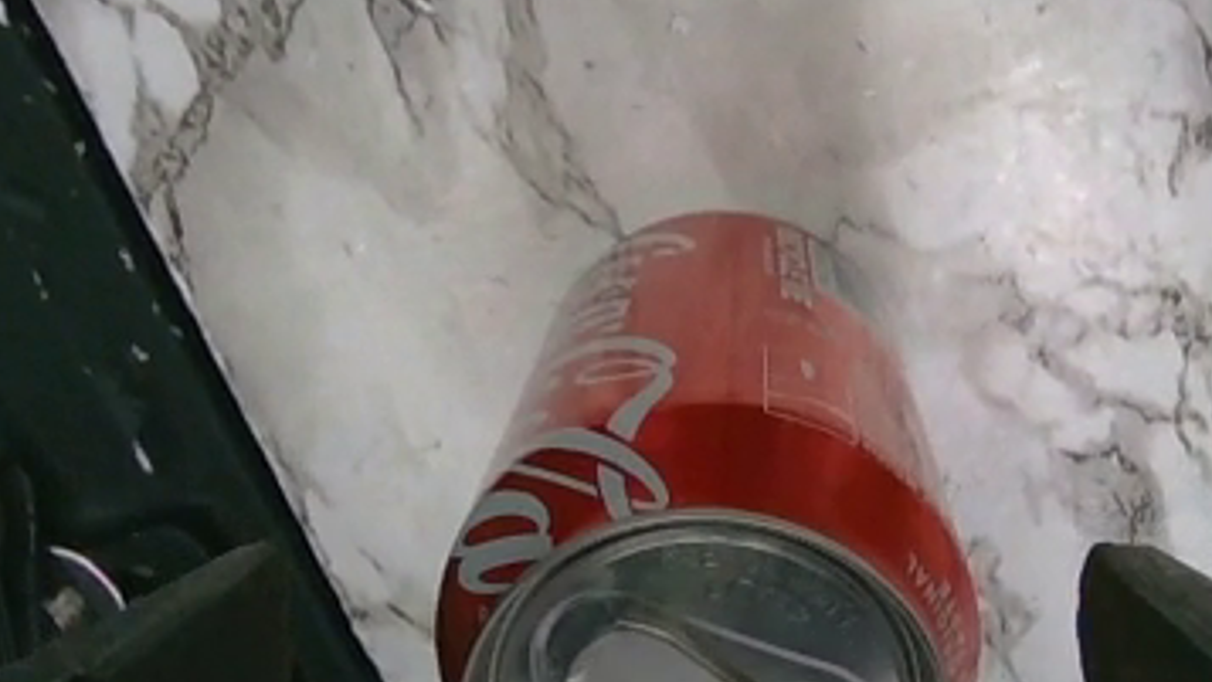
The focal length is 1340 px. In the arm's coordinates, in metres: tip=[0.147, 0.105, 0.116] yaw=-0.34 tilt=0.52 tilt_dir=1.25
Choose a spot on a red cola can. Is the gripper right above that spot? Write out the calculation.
Red cola can: at (714, 615)
Where the gripper would land: (685, 563)
Offset right in the picture ≈ 0.004 m
Offset up in the picture ≈ -0.002 m
Picture right, in the arm's axes = (cos(yaw), sin(yaw)) = (cos(-0.34), sin(-0.34)) = (0.943, -0.333)
Picture up, in the arm's axes = (-sin(yaw), cos(yaw)) = (0.333, 0.943)
Move = offset right · picture right + offset up · picture up = 0.004 · (0.943, -0.333) + (-0.002) · (0.333, 0.943) = (0.003, -0.003) m
Goal = tip + move = (0.147, 0.105) + (0.003, -0.003) = (0.150, 0.102) m
Distance to move = √(0.003² + (-0.003)²) = 0.004 m
Lined up (within 0.02 m)? 0.004 < 0.02, so yes
